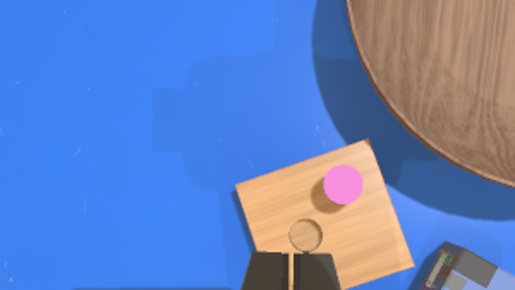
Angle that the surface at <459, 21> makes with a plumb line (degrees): 90°
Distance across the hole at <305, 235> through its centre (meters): 0.014 metres
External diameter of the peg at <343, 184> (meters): 0.015 metres
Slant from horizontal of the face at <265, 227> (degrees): 0°
